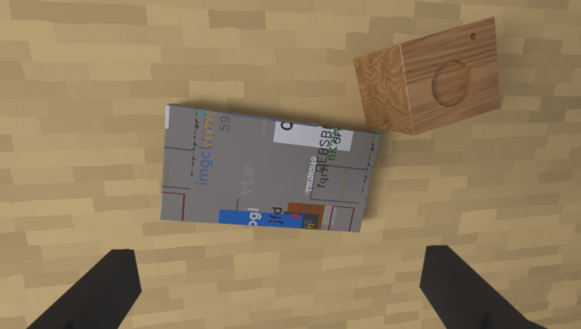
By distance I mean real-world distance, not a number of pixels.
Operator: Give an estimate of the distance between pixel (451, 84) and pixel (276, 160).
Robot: 0.134 metres
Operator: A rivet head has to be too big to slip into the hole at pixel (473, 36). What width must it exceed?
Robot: 0.004 metres
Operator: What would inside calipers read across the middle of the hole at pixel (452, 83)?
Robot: 0.029 metres
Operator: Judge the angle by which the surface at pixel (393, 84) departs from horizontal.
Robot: 90 degrees
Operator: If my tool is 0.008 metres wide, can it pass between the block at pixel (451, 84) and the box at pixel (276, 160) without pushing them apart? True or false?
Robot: false
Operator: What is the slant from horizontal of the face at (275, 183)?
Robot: 0 degrees
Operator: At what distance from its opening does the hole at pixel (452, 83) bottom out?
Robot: 0.006 metres
